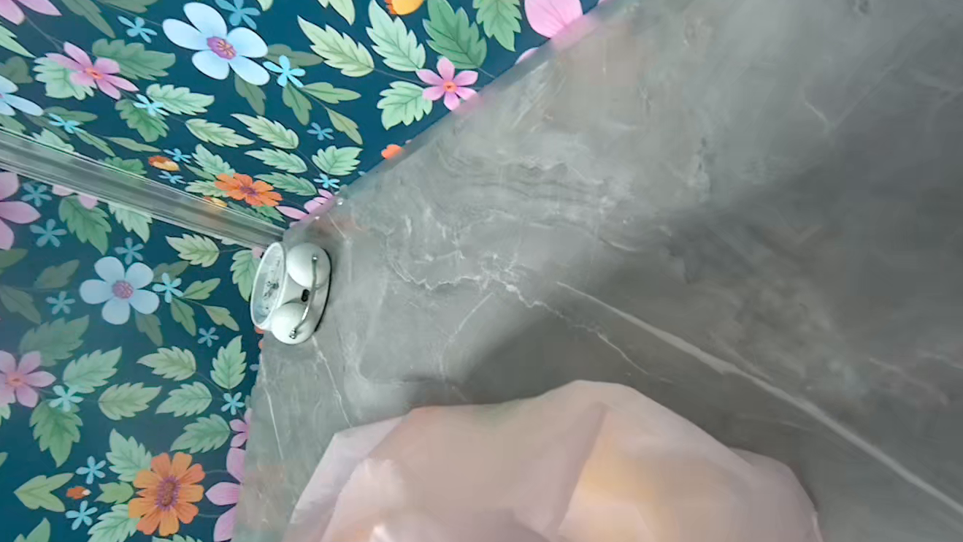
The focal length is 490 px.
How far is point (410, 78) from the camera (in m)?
0.47
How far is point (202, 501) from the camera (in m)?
0.72
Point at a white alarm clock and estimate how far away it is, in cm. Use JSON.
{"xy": [290, 294], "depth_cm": 56.3}
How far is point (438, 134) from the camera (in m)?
0.48
